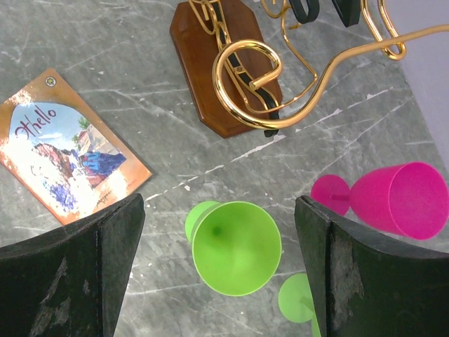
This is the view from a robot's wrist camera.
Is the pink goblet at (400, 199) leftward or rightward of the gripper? right
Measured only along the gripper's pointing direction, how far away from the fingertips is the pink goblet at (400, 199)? about 4 in
